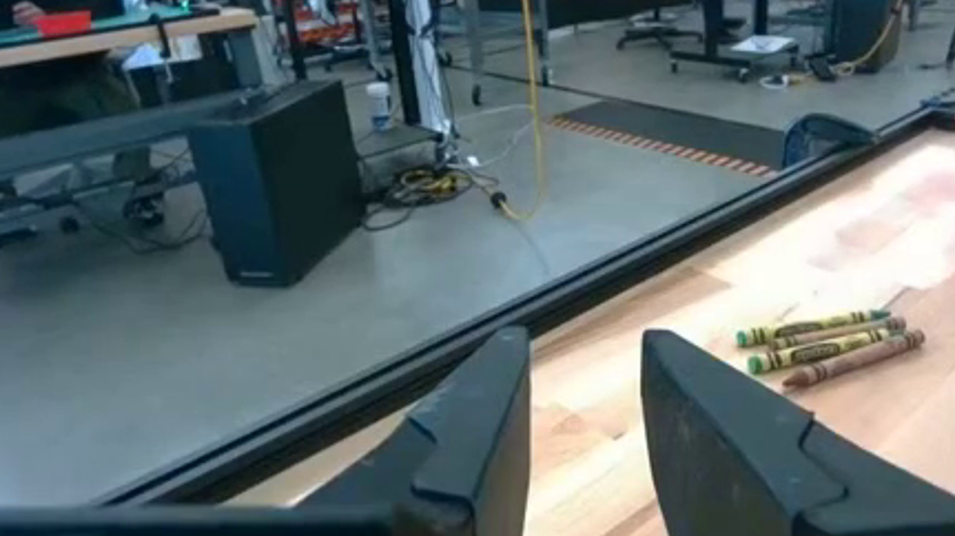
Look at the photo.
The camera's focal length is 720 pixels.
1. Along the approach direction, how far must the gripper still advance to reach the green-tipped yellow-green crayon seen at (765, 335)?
10.1in.
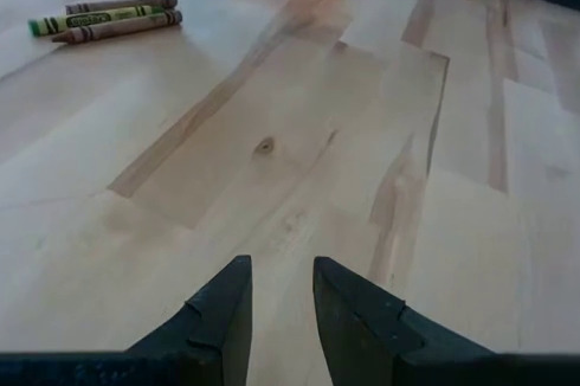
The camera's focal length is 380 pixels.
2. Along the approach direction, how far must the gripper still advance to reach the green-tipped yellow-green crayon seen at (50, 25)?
6.3in.
